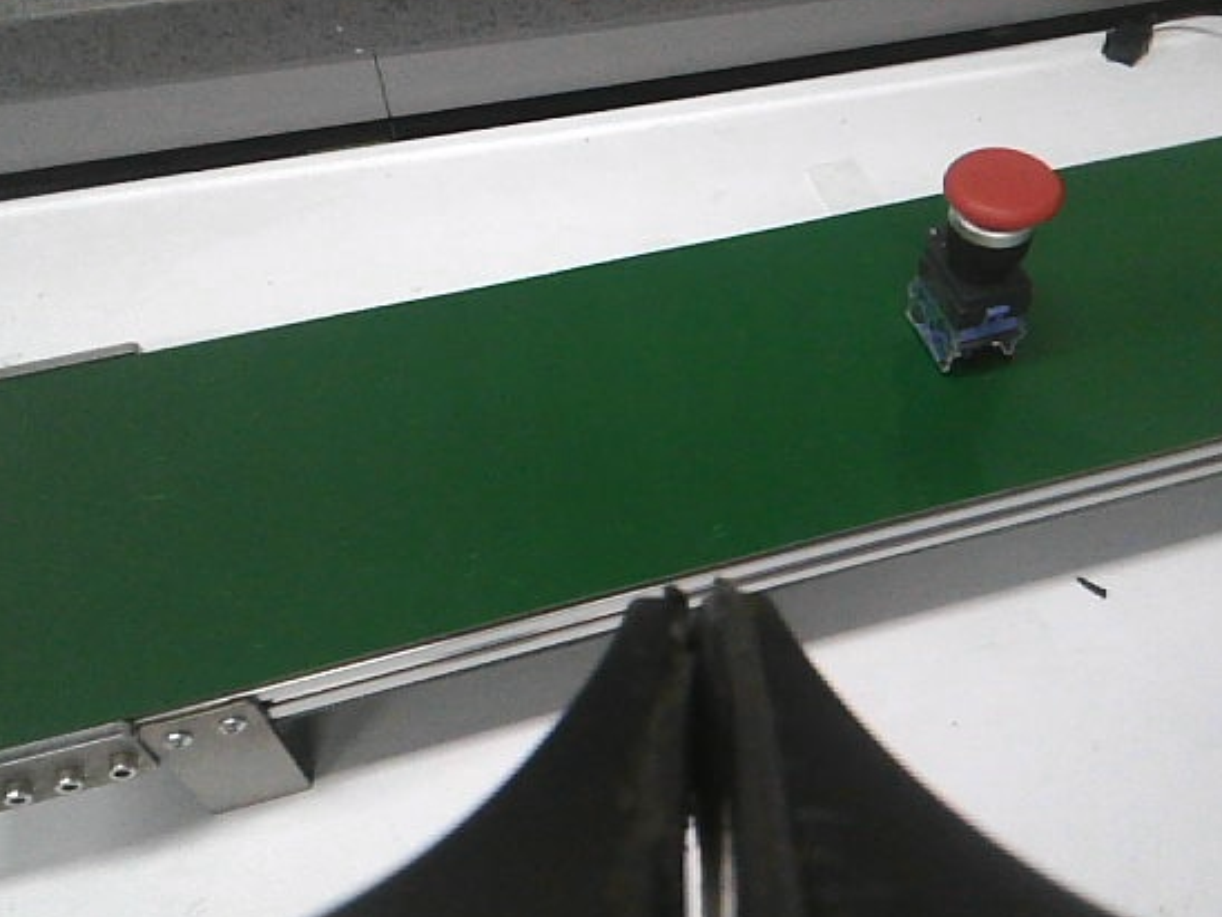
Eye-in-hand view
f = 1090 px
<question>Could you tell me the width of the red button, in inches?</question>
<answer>1.4</answer>
